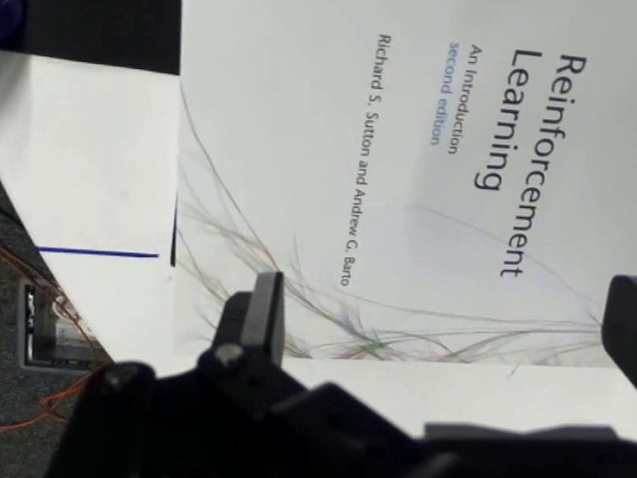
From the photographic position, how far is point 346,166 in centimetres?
24.1

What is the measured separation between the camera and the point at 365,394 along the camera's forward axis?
0.397 metres

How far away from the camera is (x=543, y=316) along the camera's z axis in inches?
11.17

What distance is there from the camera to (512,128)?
24.1 centimetres

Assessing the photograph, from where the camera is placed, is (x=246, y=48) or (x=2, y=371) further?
(x=2, y=371)

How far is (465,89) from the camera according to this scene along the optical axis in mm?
232

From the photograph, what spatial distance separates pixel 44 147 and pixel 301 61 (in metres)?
0.162

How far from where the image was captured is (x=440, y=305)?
27.6 centimetres

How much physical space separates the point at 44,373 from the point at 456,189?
1.195 metres

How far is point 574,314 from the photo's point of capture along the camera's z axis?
0.285m

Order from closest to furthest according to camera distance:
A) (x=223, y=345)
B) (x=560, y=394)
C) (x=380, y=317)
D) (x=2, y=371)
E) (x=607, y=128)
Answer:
(x=223, y=345), (x=607, y=128), (x=380, y=317), (x=560, y=394), (x=2, y=371)

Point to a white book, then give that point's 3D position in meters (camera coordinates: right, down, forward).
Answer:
(457, 161), at (0.058, -0.032, 0.245)

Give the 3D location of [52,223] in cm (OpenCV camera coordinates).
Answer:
(-14.6, -0.8, 32.6)

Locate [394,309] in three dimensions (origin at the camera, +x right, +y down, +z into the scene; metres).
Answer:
(0.035, 0.032, 0.274)

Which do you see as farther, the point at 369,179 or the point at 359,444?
the point at 369,179

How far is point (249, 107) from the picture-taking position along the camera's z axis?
0.227 metres

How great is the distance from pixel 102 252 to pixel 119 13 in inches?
5.13
